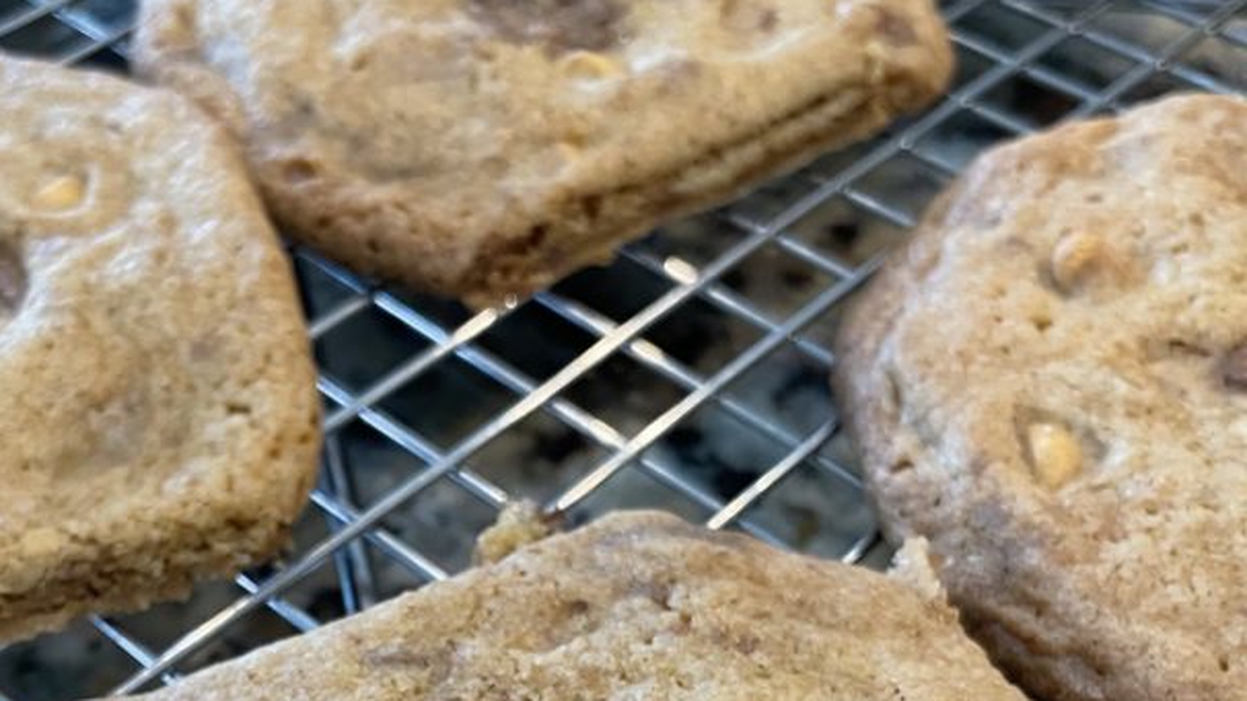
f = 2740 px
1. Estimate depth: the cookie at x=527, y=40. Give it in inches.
10.8 inches
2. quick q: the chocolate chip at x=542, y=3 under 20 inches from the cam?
yes
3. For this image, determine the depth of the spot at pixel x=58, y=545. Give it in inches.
9.3 inches
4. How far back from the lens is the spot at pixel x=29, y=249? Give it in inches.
10.0 inches
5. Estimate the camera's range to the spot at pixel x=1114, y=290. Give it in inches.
9.8 inches
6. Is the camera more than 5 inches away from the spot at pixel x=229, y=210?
yes
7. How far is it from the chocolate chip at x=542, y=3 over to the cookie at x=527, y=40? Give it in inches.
0.2 inches
